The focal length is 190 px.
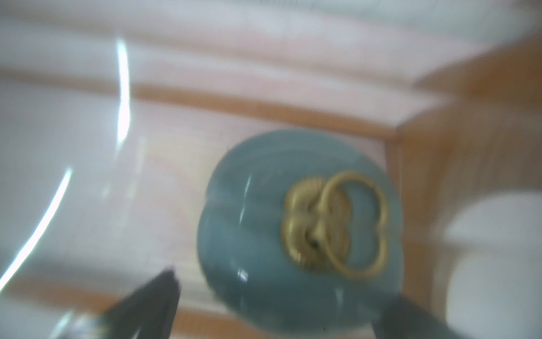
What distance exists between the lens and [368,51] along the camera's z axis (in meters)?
0.205

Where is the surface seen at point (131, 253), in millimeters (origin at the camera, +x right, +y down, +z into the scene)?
(-108, 65, 150)

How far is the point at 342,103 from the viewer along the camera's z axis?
0.622ft

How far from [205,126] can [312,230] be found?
0.447 ft

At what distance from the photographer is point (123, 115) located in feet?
0.571

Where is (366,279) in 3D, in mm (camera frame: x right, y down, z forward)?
(38, 41, 74)

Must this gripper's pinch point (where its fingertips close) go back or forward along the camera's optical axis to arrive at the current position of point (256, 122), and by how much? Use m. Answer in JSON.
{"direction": "forward", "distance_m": 0.083}

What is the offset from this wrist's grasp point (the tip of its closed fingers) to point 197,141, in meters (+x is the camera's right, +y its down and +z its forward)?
(-0.064, -0.071, 0.076)

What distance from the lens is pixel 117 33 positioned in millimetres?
197

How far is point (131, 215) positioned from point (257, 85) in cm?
15.6

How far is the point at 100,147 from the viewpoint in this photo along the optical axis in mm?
167

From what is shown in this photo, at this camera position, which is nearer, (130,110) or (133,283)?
(133,283)

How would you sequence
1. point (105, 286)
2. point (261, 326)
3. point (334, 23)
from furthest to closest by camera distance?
point (334, 23) → point (105, 286) → point (261, 326)

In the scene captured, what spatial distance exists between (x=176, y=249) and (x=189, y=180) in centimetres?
5.2

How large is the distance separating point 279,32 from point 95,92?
19.0cm

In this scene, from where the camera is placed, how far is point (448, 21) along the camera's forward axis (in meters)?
0.219

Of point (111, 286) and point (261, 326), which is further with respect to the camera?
point (111, 286)

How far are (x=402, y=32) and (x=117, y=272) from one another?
1.148ft

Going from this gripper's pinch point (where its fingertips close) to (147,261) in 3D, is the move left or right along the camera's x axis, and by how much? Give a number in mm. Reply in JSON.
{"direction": "left", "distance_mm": 96}

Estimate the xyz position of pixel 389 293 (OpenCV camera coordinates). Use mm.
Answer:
(47, 46, 73)

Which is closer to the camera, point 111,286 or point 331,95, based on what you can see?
point 111,286

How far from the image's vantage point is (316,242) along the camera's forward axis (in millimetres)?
76

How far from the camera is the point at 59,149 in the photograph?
0.165m

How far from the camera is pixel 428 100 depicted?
19.4cm

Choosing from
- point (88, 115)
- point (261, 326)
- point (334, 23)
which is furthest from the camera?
point (334, 23)

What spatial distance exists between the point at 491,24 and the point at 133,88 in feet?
1.315

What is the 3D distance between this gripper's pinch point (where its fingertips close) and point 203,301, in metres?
0.084
